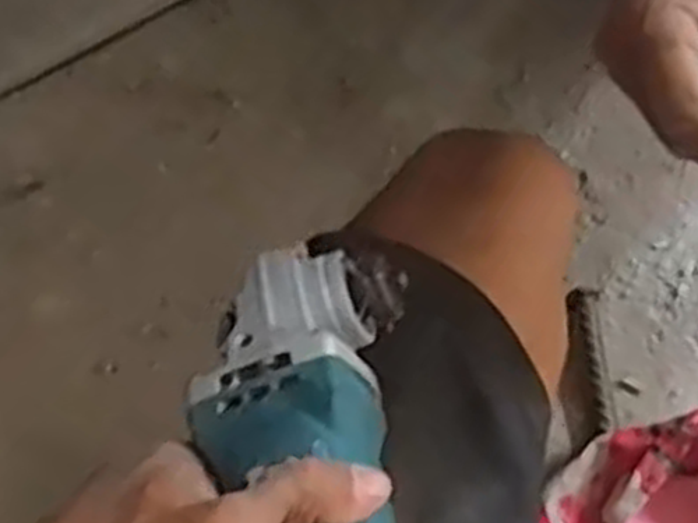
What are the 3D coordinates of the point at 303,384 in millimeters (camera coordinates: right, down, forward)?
(-16, 47, 424)

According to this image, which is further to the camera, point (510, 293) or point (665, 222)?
point (665, 222)

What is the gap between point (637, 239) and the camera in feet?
2.589

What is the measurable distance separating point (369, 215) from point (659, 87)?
217 mm

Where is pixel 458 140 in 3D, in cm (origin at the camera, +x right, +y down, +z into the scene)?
(6.1, -6.7, 59.8)

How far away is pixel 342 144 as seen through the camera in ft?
2.863

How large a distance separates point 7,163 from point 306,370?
0.582m

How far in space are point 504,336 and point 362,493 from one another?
0.165 meters

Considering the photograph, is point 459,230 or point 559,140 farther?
point 559,140

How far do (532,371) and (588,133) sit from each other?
352mm

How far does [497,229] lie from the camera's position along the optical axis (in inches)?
21.78

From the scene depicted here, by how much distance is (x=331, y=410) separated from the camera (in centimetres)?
42.1

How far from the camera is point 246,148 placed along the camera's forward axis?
0.897 metres

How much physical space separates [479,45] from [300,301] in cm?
50.4

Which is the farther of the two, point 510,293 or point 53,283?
point 53,283

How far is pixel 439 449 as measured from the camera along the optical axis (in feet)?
1.657

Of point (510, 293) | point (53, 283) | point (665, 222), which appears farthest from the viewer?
point (53, 283)

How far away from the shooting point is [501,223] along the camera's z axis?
0.556 metres

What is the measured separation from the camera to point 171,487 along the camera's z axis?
0.407 m

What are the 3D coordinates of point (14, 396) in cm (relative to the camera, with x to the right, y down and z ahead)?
(-23.7, 9.7, 83.8)

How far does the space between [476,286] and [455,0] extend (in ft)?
1.499

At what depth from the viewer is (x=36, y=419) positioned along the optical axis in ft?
2.721

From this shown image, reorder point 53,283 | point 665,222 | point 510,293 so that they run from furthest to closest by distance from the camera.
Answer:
point 53,283, point 665,222, point 510,293
